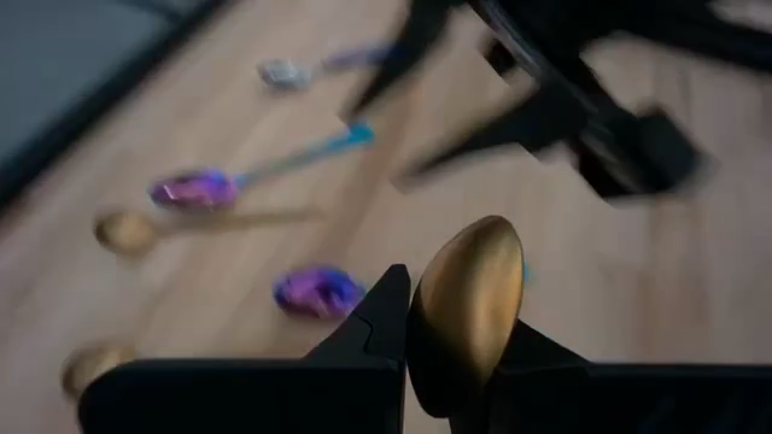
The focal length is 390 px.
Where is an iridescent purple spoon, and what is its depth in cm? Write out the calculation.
Pixel: (199, 191)
Edges: (155, 204), (367, 145)
Size in the image = sqrt((367 - 155)^2 + (204 - 145)^2) = 220 px
Actual size: about 19.2 cm
Depth = focal length * actual size / size in the image = 390 * 19.2 / 220 = 34.0 cm
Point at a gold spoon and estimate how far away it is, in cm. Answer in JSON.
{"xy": [465, 308], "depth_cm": 7.0}
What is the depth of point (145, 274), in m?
0.303
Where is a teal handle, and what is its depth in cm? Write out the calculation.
Pixel: (357, 138)
Edges: (236, 178), (372, 130)
Size in the image = sqrt((372 - 236)^2 + (178 - 130)^2) = 144 px
Actual size: about 14.0 cm
Depth = focal length * actual size / size in the image = 390 * 14.0 / 144 = 37.9 cm
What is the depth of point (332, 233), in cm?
33.5
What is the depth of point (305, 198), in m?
0.351
